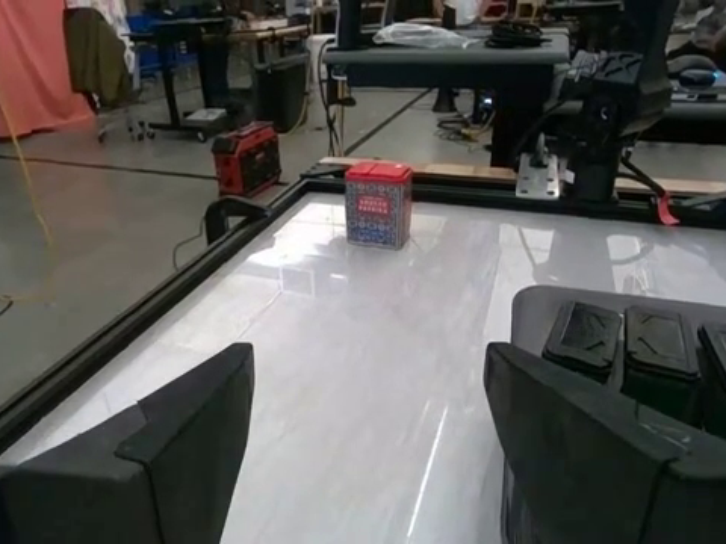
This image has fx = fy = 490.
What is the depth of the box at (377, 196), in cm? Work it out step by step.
True span: about 8.9 cm
Edges: (376, 244), (379, 161)
Apparent span = sqrt((379 - 376)^2 + (244 - 161)^2) = 83 px
Distance from the camera = focal length * true span / apparent span = 490 * 8.9 / 83 = 52.5 cm
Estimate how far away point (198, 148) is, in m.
4.04
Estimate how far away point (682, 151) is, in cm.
83.2
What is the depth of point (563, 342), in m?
0.25
